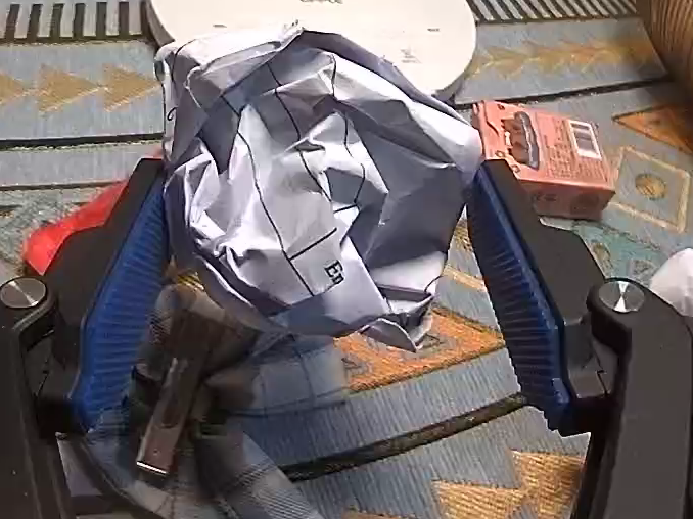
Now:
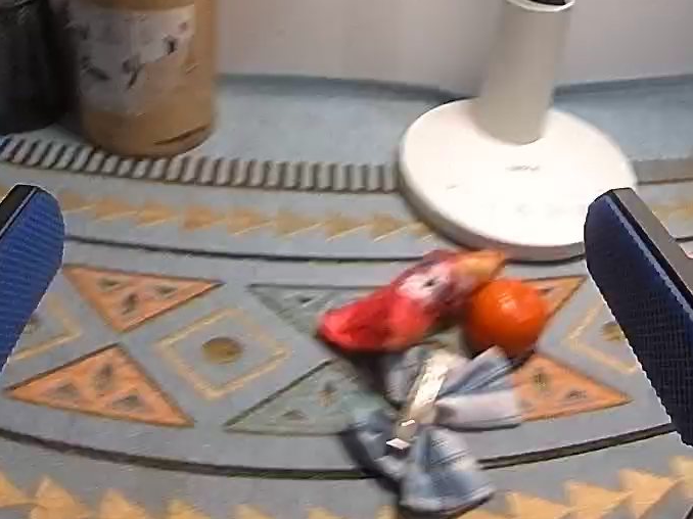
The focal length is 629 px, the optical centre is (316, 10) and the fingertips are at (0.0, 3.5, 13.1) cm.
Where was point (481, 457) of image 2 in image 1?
[294, 462]
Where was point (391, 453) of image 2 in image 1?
[148, 477]
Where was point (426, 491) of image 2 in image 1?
out of view
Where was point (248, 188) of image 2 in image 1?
out of view
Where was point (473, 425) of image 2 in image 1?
[274, 411]
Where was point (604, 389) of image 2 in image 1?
[468, 328]
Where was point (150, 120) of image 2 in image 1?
out of view
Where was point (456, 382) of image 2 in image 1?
[235, 348]
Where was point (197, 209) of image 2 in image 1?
out of view
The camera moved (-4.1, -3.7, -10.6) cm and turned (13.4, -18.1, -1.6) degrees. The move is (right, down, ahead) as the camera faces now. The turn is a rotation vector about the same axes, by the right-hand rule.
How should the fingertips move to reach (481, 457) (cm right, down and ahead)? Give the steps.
In image 1: (294, 462)
Lens distortion: too large to triangulate
Depth by eye ≈ 20.7 cm
Right of the camera ≈ 6.9 cm
Down from the camera ≈ 18.7 cm
From the fingertips = (right, down, depth) - fingertips = (6.9, 18.7, 20.7) - (0.0, 3.5, 13.1) = (6.9, 15.2, 7.6) cm
Is that point where the fingertips would close? no
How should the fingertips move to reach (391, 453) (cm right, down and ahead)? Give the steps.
In image 1: (148, 477)
Lens distortion: noticeable, but triangulation still works here
Without the rotation = (148, 477) rotated by (-13.4, 18.1, 1.6) degrees = (319, 726)
Shift in y = 726 - 453 = 273 px
Pixels from centre = 726 - 10 = 716 px
Depth = (focal length × move down - pixels from centre × move ahead) / shift = (629 × (-3.7) - 716 × (-10.6)) / 273 = (-2327.3 - (-7589.6)) / 273 = 5262.3 / 273 = 19.3 cm
Right of the camera ≈ 2.8 cm
Down from the camera ≈ 16.7 cm
From the fingertips = (right, down, depth) - fingertips = (2.8, 16.7, 19.3) - (0.0, 3.5, 13.1) = (2.8, 13.2, 6.2) cm
Is that point where the fingertips would close? no
